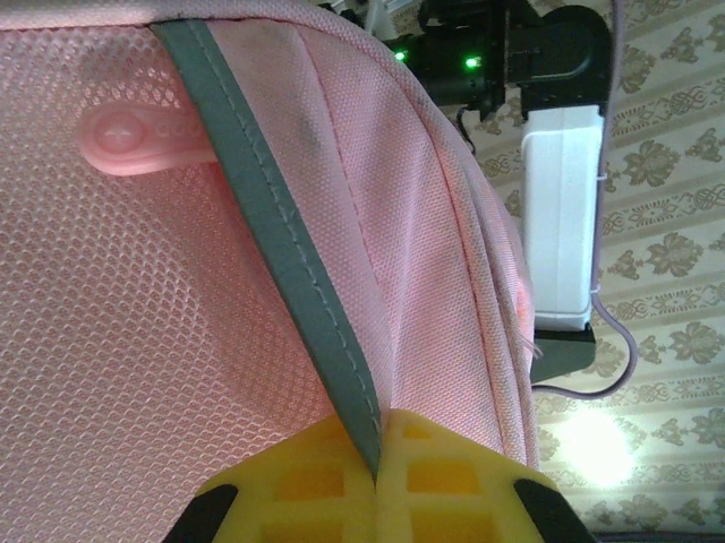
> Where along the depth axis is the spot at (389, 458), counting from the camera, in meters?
0.071 meters
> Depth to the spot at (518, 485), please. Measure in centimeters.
6.2 centimeters
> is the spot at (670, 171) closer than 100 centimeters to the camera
yes
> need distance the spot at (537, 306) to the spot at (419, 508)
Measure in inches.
13.5 inches
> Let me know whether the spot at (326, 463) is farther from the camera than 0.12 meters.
no
